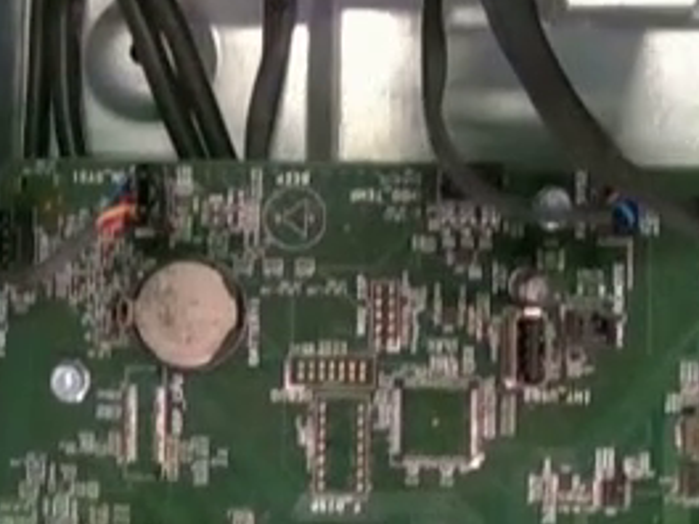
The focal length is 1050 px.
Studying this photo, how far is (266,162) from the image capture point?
209mm

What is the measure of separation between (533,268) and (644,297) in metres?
0.02

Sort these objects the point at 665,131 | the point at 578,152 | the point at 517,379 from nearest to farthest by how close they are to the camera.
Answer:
1. the point at 578,152
2. the point at 517,379
3. the point at 665,131

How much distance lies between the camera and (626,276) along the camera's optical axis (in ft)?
0.68

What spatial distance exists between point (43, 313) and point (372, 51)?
8.7 centimetres

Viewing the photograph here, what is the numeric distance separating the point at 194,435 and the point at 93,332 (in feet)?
0.09

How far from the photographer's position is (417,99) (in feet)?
0.73

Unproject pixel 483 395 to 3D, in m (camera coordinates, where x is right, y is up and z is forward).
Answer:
(0.026, -0.026, 0.206)

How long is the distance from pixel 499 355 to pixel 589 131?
0.07 meters

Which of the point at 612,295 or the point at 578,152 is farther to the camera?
the point at 612,295

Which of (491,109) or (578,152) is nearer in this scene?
(578,152)

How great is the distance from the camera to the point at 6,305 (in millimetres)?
210

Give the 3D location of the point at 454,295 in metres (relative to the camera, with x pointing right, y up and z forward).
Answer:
(0.021, -0.006, 0.207)

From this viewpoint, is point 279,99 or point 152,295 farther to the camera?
point 279,99

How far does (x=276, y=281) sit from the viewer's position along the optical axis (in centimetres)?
20.8

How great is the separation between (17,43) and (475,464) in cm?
13.0

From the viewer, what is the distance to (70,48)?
0.741 feet

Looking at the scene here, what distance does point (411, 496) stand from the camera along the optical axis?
0.676ft

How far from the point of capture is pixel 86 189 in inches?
8.27

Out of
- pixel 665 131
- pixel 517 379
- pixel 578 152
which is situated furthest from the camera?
pixel 665 131

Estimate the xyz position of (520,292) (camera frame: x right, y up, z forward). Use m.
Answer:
(0.032, -0.006, 0.196)

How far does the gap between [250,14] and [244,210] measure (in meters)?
0.05

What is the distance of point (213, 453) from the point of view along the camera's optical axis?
0.21 meters
